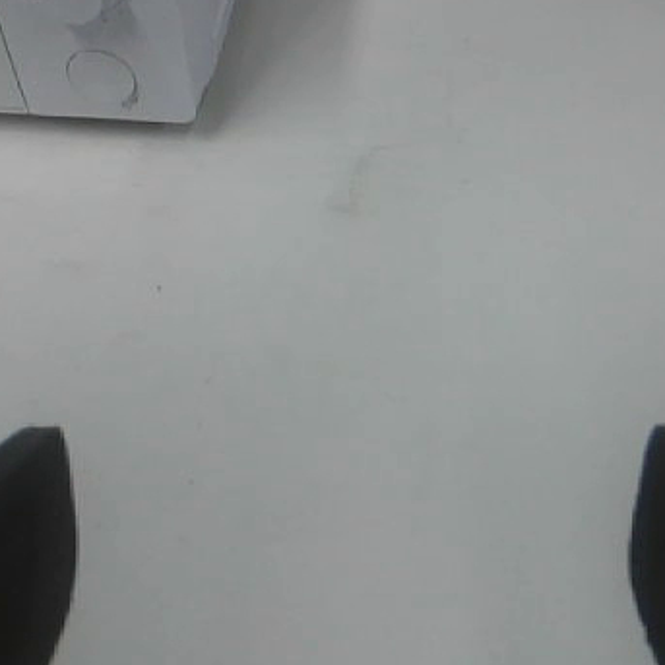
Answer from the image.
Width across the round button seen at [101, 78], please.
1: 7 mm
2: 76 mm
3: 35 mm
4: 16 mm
3

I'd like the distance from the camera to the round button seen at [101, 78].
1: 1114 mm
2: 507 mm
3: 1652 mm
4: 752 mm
2

